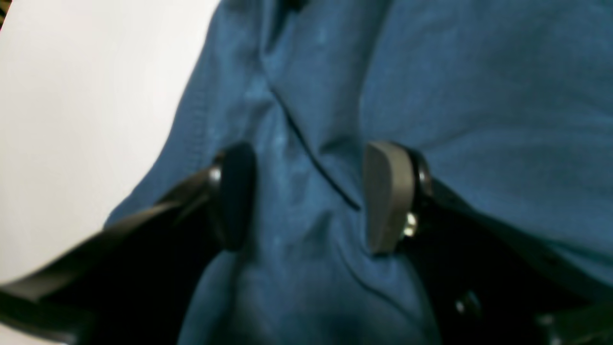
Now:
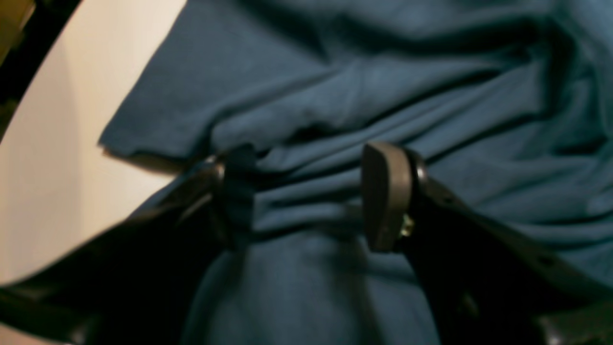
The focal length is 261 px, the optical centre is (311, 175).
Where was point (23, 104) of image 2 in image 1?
out of view
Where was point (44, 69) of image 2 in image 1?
out of view
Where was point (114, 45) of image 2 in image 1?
out of view
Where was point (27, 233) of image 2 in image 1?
out of view
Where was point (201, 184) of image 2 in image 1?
on the gripper
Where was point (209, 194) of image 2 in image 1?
on the gripper
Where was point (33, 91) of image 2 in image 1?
out of view
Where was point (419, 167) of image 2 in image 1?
on the gripper
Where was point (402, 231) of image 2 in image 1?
on the gripper
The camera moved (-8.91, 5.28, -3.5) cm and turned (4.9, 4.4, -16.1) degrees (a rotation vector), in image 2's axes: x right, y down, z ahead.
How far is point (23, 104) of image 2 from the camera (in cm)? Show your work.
In image 1: out of view, so can't triangulate
Depth ≈ 18.6 cm
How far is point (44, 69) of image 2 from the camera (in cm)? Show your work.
In image 1: out of view, so can't triangulate
Depth ≈ 19.1 cm
